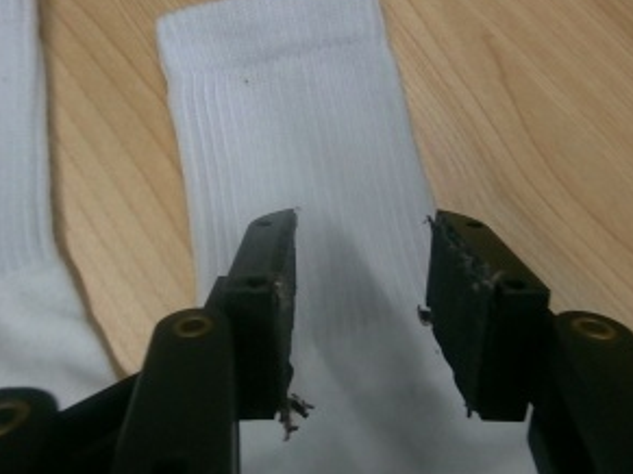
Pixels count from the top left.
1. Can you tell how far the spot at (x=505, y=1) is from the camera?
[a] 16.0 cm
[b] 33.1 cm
a
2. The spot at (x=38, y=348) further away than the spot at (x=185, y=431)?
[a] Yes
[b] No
a
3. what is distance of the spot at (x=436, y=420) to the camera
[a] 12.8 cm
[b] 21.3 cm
a
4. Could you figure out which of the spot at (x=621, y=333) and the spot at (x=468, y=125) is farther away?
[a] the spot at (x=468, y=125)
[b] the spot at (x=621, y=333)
a
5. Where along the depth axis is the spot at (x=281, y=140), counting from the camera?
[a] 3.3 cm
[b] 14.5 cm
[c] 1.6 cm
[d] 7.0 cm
b
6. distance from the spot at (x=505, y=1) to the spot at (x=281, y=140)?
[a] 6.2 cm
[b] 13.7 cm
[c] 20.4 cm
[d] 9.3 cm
d
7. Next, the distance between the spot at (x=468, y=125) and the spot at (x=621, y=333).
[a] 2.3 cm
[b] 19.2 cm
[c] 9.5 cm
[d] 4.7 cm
c
